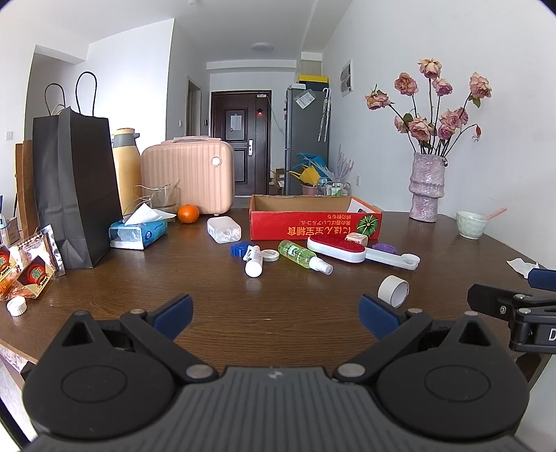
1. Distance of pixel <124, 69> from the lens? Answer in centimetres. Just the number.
233.7
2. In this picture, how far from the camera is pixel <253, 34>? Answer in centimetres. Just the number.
294.8
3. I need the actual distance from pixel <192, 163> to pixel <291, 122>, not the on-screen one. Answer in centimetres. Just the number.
271.4
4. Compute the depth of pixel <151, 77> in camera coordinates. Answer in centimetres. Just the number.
241.3
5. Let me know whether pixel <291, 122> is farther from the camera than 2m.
Yes.
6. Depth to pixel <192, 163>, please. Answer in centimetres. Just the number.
74.7
